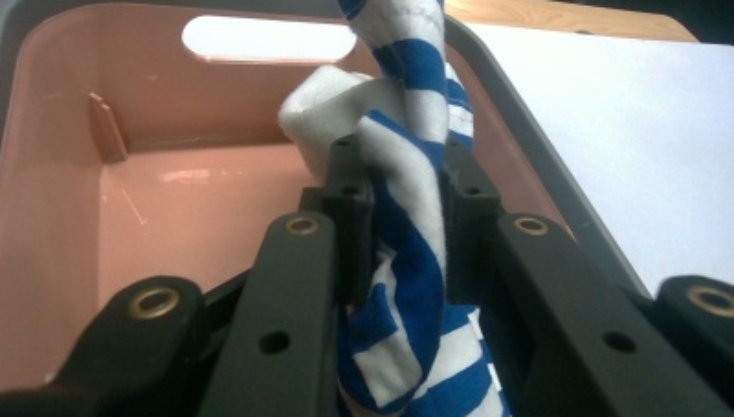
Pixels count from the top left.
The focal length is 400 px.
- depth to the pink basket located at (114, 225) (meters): 0.19
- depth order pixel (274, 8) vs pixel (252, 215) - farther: pixel (252, 215)
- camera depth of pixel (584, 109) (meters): 0.36
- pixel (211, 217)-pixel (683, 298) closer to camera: pixel (683, 298)
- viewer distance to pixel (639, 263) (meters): 0.27
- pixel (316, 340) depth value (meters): 0.05
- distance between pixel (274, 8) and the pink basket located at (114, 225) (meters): 0.13
